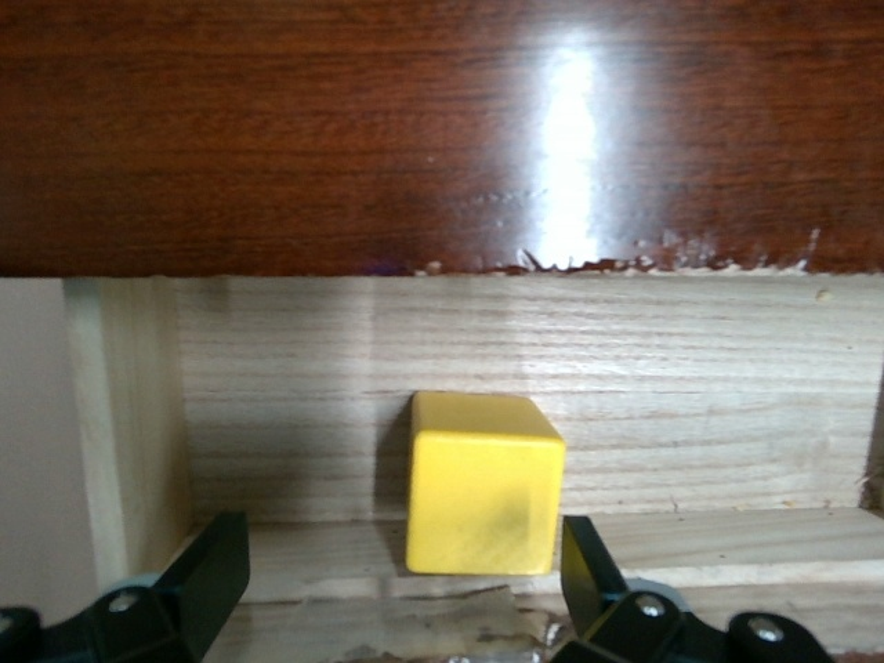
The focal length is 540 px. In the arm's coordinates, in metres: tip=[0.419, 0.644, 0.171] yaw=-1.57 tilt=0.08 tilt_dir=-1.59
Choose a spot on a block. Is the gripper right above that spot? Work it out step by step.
Block: pixel (486, 481)
Spot straight below the gripper: (409, 512)
Offset right in the picture: about 0.025 m
Offset up in the picture: about 0.010 m
Picture right, in the arm's axes = (cos(yaw), sin(yaw)) = (cos(-1.57), sin(-1.57)) = (0.001, -1.000)
Picture up, in the arm's axes = (-sin(yaw), cos(yaw)) = (1.000, 0.001)
Move = offset right * picture right + offset up * picture up = 0.025 * (0.001, -1.000) + 0.010 * (1.000, 0.001) = (0.010, -0.025) m
Target = tip + move = (0.419, 0.644) + (0.010, -0.025) = (0.429, 0.619) m
Length of the move = sqrt(0.010^2 + (-0.025)^2) = 0.027 m
Lined up (within 0.02 m)? 0.027 >= 0.02, so no
